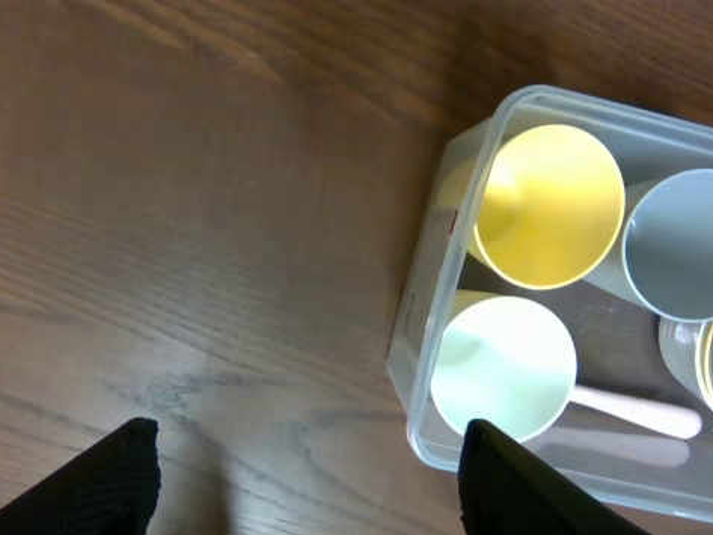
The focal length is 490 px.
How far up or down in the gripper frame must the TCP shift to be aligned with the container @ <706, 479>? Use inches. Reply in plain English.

In the end effector frame, the vertical misalignment between the approach axis and the container @ <706, 479> is 7.2 in down.

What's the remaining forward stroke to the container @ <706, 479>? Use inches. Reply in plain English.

In the gripper's forward direction, the gap from the tips to the container @ <706, 479> measures 5.9 in.

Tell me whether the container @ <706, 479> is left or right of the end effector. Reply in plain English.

The container @ <706, 479> lies to the gripper's right.

